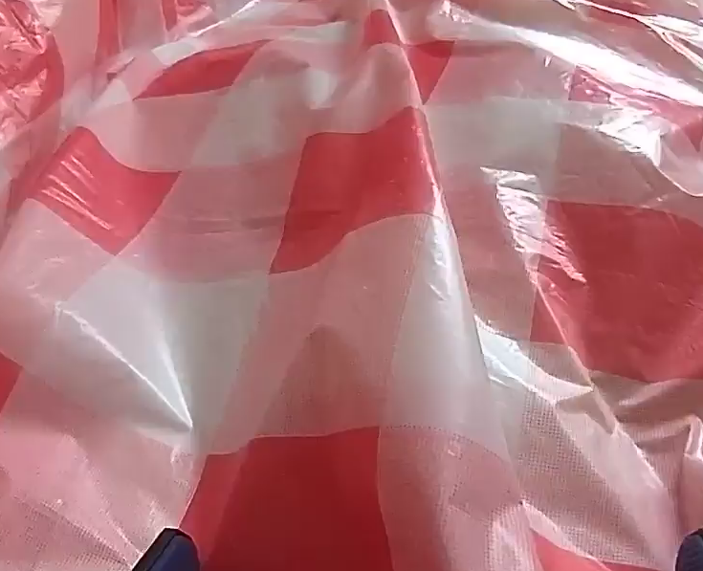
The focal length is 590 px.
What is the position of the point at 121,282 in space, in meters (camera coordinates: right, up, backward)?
(-0.069, 0.003, -0.169)

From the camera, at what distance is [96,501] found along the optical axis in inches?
4.52

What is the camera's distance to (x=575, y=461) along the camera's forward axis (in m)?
0.11

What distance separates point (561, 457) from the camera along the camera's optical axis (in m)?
0.11

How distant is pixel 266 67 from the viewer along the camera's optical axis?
24.8cm

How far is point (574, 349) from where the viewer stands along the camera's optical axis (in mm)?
138

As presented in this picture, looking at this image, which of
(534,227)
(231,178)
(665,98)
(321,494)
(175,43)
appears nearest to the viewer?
(321,494)

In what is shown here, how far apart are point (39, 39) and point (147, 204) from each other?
93mm

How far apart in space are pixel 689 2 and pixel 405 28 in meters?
0.27

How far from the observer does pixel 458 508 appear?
0.305 ft

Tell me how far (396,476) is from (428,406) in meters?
0.01

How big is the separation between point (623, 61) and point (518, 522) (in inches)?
9.40

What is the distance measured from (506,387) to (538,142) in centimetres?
9.8

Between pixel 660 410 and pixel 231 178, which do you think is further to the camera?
pixel 231 178

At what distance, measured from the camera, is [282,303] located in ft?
0.49

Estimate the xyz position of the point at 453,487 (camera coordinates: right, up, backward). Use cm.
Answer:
(1.7, -3.4, -9.6)

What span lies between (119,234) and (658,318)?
167mm

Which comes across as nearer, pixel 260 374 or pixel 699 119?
pixel 260 374

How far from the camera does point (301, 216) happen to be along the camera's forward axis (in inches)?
6.69

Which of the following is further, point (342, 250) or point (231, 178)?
point (231, 178)

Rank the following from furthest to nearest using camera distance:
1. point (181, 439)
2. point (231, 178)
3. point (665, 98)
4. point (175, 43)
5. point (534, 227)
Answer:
point (175, 43) → point (665, 98) → point (231, 178) → point (534, 227) → point (181, 439)

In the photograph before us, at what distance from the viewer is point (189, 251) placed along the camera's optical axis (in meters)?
0.18

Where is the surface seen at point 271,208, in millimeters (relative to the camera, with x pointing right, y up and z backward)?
(-25, 24, -180)
